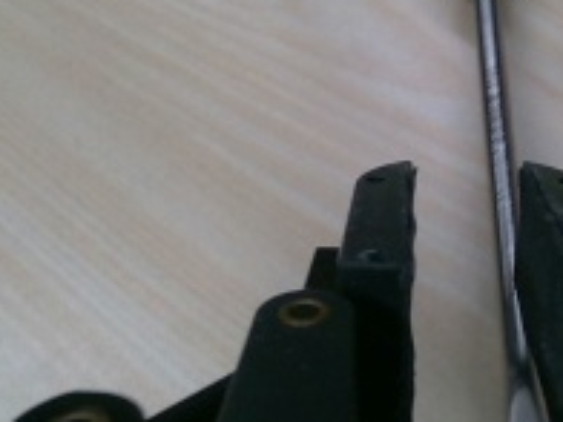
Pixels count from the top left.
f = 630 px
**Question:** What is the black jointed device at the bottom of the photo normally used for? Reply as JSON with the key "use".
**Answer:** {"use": "gripping and holding objects"}

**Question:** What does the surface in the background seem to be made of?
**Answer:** It seems to be made of pale wood or a wood-grain laminate.

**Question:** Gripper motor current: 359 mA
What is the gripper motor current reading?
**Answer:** The gripper motor current is 359 mA.

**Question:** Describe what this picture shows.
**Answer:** A black robotic gripper is open above a pale wood-grain surface, with a thin, shiny metal rod between its jaws.

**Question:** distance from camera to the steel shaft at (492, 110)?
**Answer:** The camera is 139 millimetres from the steel shaft at (492, 110).

